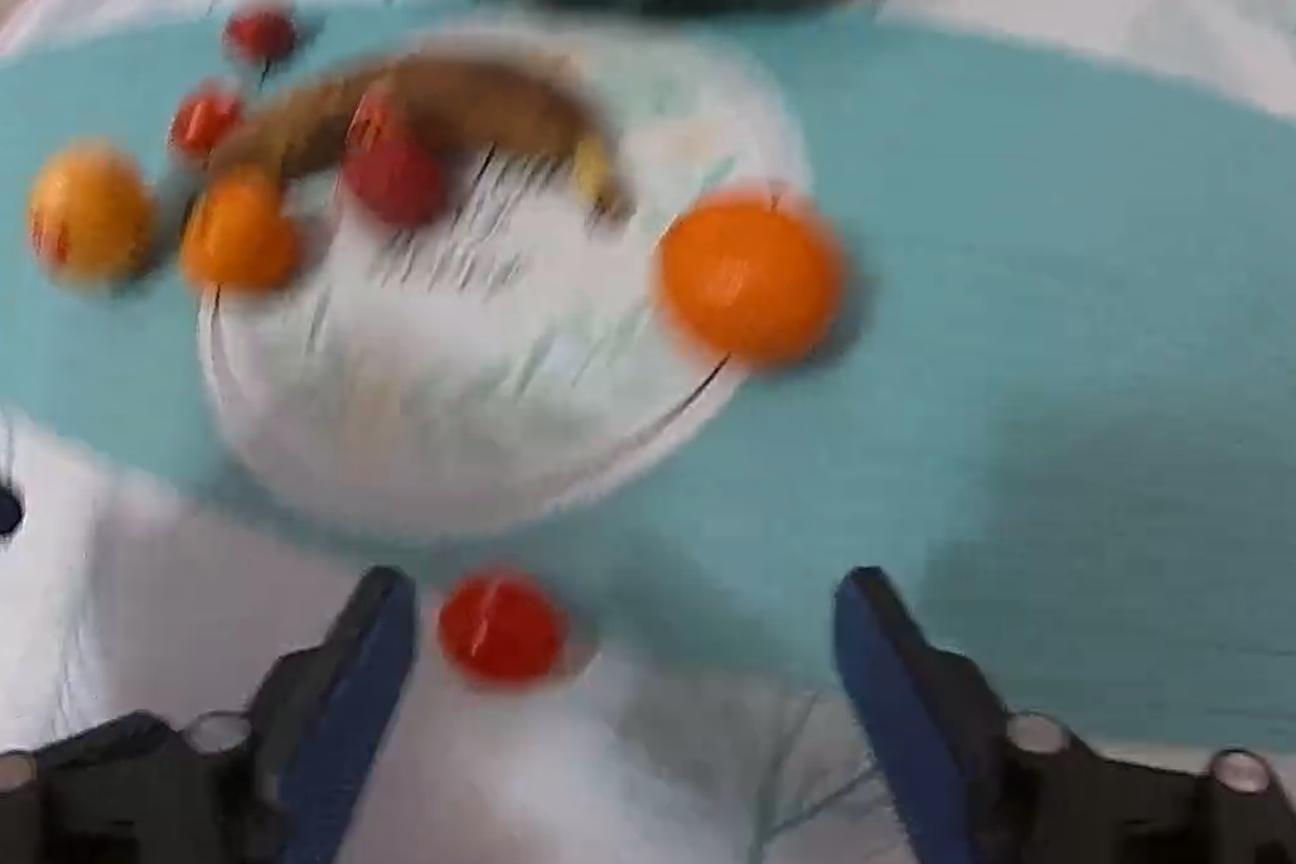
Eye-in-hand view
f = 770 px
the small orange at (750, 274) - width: 1.8 inches.
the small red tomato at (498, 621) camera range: 6.3 inches.
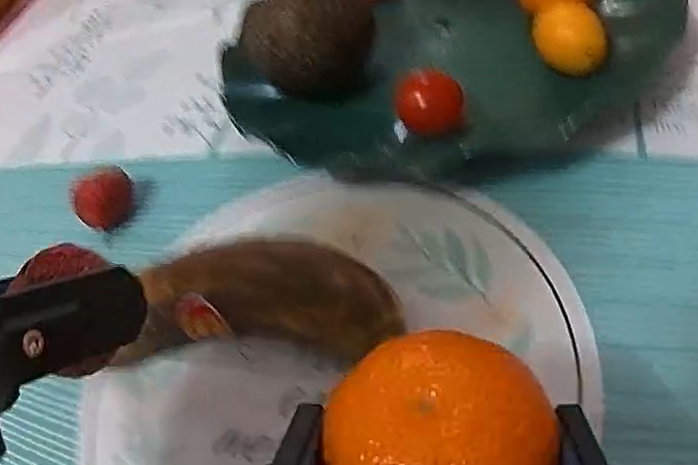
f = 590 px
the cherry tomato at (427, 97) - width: 1.1 inches.
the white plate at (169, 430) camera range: 8.1 inches.
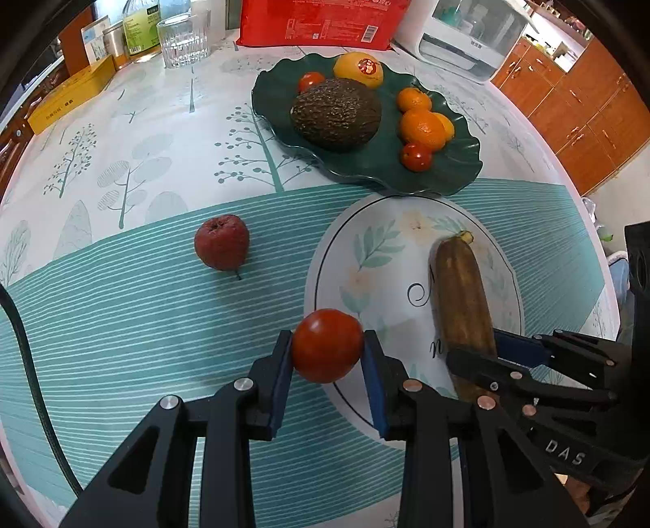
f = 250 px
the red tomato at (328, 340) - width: 1.3 inches.
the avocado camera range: 5.7 inches.
